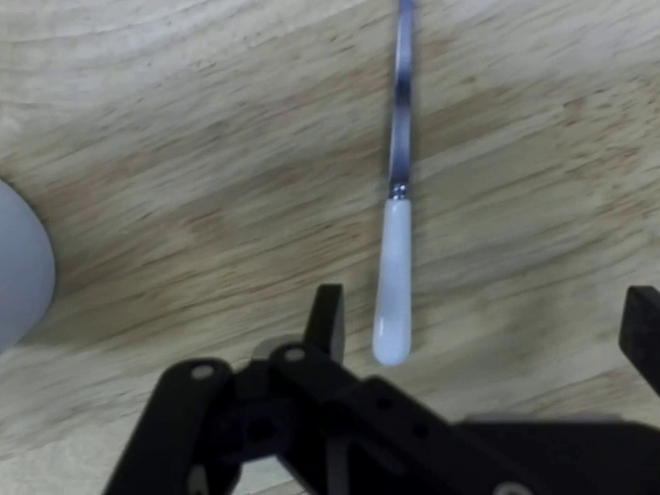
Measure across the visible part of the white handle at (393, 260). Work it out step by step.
Actual span ≈ 5.9 cm
Edges: (390, 365), (396, 200)
Span in pixels = √((396 − 390)² + (365 − 200)²) = 165 px
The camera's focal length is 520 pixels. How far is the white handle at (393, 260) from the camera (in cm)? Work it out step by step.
Distance from the camera = focal length × actual span / span in pixels = 520 × 5.9 / 165 = 18.6 cm
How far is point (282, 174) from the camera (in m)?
0.172
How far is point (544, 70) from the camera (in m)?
0.165
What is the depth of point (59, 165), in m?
0.169
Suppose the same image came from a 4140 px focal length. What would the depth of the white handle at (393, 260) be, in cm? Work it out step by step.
Distance from the camera = focal length × actual span / span in pixels = 4140 × 5.9 / 165 = 148.0 cm
